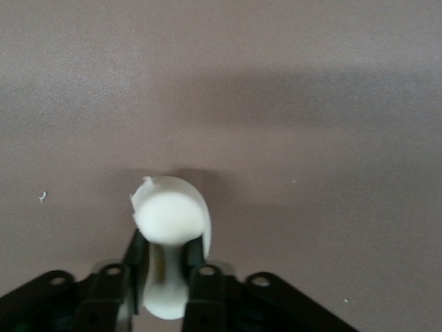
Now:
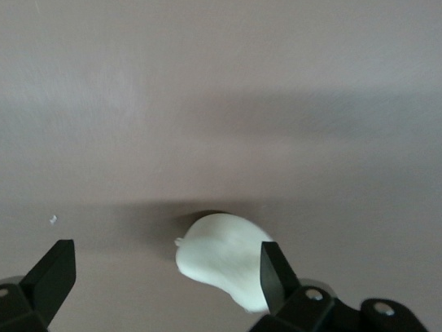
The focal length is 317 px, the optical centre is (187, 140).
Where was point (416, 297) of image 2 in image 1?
out of view
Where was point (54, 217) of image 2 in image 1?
[43, 194]
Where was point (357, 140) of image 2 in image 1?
[405, 102]
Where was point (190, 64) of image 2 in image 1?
[204, 8]
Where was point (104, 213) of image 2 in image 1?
[101, 189]
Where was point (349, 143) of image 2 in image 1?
[395, 105]
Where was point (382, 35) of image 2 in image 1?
out of view
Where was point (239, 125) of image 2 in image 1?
[262, 83]
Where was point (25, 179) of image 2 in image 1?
[8, 149]
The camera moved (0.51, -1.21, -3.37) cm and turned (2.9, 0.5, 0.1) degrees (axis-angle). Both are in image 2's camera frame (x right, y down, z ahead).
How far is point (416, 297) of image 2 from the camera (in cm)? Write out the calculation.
Match in image 1: out of view, so can't triangulate
Estimated depth ≈ 21.5 cm
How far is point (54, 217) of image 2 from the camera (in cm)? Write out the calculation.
Match in image 1: (43, 194)
Lens distortion: small
With the camera's turn undone = (43, 194) rotated by (-2.9, -0.5, -0.1) degrees = (38, 211)
Parallax in x = 38 - 54 = -16 px
Pixels from centre = 38 - 187 = -149 px
Depth = (focal length × move right - pixels from centre × move ahead) / parallax = (317 × 0.51 - (-149) × (-3.37)) / (-16) = (161.67 - 502.13) / (-16) = -340.46 / (-16) = 21.3 cm
